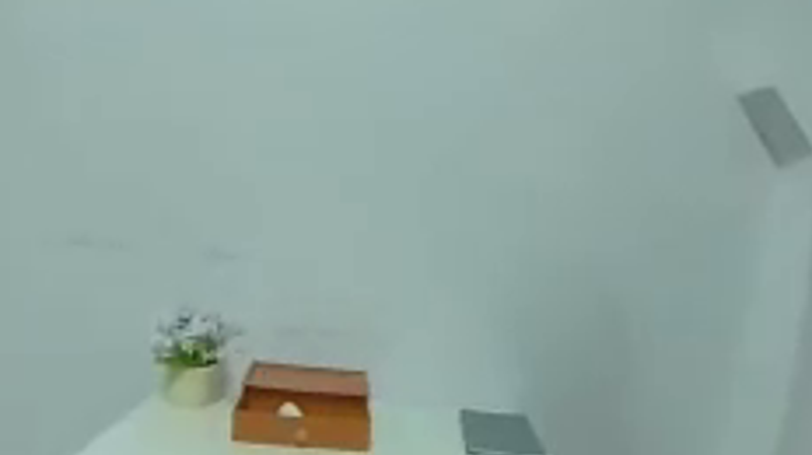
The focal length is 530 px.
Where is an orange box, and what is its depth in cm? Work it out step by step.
Pixel: (285, 407)
Edges: (241, 400), (370, 413)
Size in the image = sqrt((370 - 241)**2 + (413 - 400)**2) = 130 px
True size ~ 25.6 cm
Depth = focal length * true size / size in the image = 530 * 25.6 / 130 = 104.4 cm
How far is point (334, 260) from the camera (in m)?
1.185
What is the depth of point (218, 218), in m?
1.145
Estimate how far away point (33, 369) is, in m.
1.118
